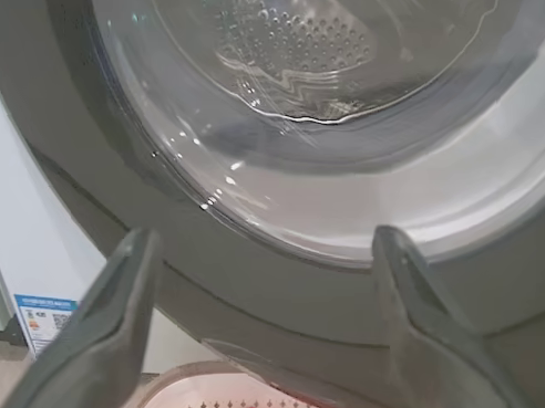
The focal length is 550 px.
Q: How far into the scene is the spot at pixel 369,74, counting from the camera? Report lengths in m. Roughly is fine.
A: 0.42 m
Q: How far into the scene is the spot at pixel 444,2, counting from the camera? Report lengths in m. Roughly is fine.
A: 0.37 m
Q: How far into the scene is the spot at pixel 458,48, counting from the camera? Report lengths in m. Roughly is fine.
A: 0.39 m
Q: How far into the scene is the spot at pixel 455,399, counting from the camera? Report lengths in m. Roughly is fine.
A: 0.07 m
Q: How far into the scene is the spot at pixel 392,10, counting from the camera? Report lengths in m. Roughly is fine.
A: 0.38 m
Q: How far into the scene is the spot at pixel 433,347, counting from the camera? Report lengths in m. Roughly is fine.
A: 0.08 m
